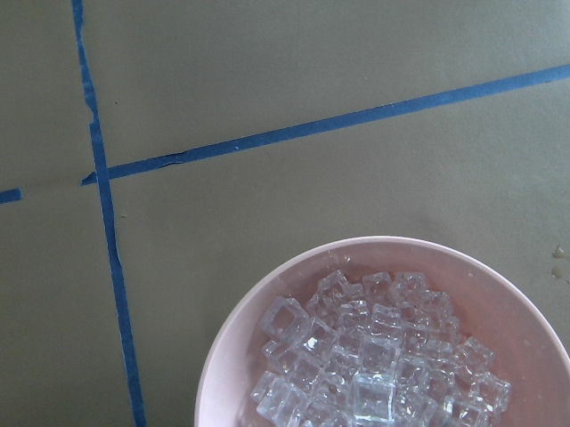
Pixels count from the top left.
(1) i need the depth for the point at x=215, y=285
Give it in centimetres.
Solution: 32.8 centimeters.
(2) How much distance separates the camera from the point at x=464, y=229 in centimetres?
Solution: 31.7 centimeters.
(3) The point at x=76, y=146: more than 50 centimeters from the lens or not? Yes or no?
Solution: No.
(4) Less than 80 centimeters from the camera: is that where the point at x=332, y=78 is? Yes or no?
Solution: Yes.
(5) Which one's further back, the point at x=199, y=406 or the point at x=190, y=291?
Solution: The point at x=190, y=291.
